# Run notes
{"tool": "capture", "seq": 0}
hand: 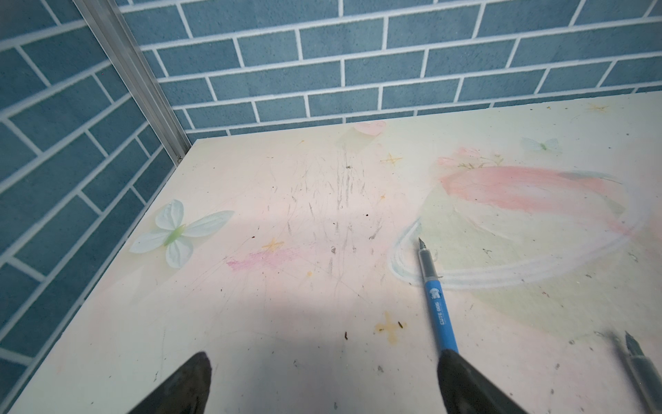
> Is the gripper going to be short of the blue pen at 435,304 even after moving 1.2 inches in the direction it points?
yes
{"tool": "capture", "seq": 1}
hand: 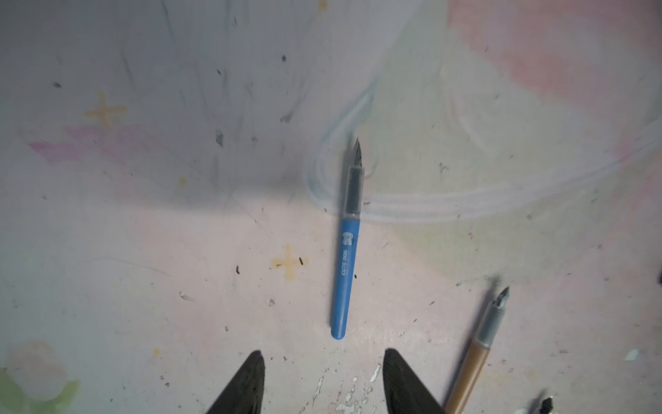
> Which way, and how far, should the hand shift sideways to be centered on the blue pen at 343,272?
0.6 inches to the right
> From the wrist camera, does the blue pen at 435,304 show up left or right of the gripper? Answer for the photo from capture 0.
right
